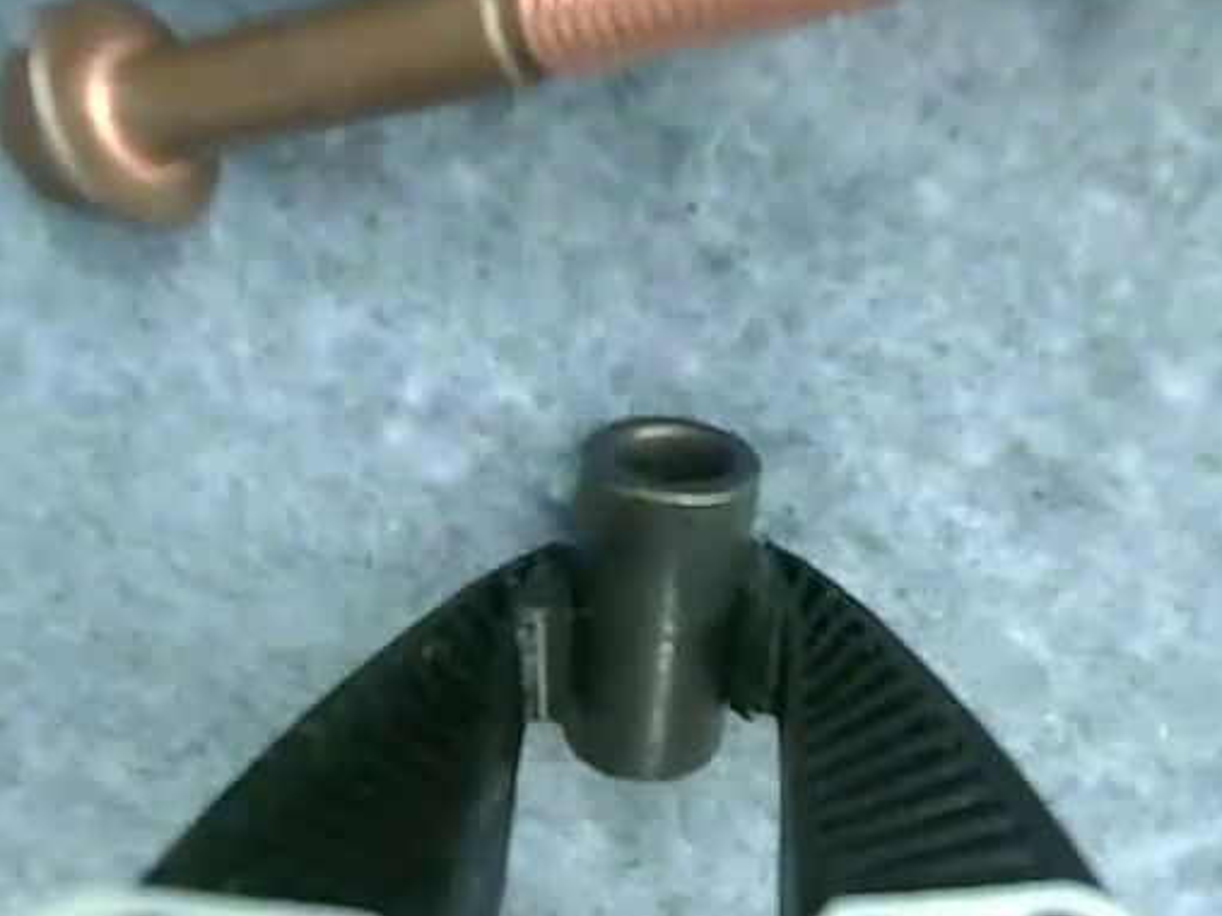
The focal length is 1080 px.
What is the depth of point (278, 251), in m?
0.108
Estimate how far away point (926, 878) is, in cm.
7.9
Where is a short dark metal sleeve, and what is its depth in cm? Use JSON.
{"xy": [666, 485], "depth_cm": 10.2}
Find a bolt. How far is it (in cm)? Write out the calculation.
Position in the image: (119, 112)
Edge pixels: (1, 127), (785, 26)
Size in pixels = √((785 − 1)² + (127 − 26)²) = 790 px
Actual size ≈ 6.5 cm
Distance from the camera = focal length × actual size ÷ size in pixels = 1080 × 6.5 ÷ 790 = 8.9 cm
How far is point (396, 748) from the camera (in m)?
0.091
